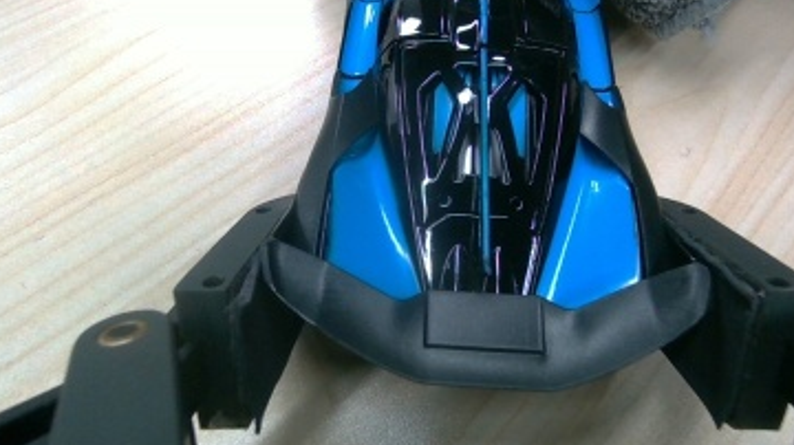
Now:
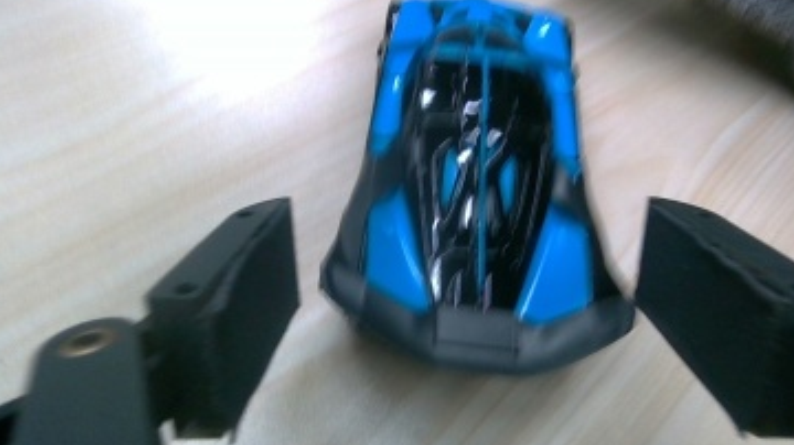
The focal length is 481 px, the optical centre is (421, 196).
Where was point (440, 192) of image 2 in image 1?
[429, 140]
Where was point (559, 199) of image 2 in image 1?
[588, 141]
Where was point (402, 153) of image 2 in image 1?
[378, 93]
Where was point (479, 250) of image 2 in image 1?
[484, 214]
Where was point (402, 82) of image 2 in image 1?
[378, 7]
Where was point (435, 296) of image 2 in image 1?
[426, 279]
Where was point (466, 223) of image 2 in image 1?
[465, 179]
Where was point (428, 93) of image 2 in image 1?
[410, 16]
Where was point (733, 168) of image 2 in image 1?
out of view
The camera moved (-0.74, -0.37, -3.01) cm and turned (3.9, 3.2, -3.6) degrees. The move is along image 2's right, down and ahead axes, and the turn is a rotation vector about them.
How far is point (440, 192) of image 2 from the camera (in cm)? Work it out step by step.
Match in image 1: (429, 140)
Lens distortion: small
With the camera's turn undone = (429, 140) rotated by (-3.9, -3.2, 3.6) degrees = (405, 173)
Parallax in x = 405 − 440 = -35 px
Pixels from centre = 405 − 421 = -16 px
Depth = (focal length × move right − pixels from centre × move ahead) ÷ parallax = (481 × (-0.74) − (-16) × (-3.01)) ÷ (-35) = (-355.94 − 48.16) ÷ (-35) = -404.1 ÷ (-35) = 11.5 cm
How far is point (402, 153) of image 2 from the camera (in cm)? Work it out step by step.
Match in image 1: (378, 93)
Lens distortion: small
With the camera's turn undone = (378, 93) rotated by (-3.9, -3.2, 3.6) degrees = (357, 123)
Parallax in x = 357 − 402 = -45 px
Pixels from centre = 357 − 421 = -64 px
Depth = (focal length × move right − pixels from centre × move ahead) ÷ parallax = (481 × (-0.74) − (-64) × (-3.01)) ÷ (-45) = (-355.94 − 192.64) ÷ (-45) = -548.58 ÷ (-45) = 12.2 cm
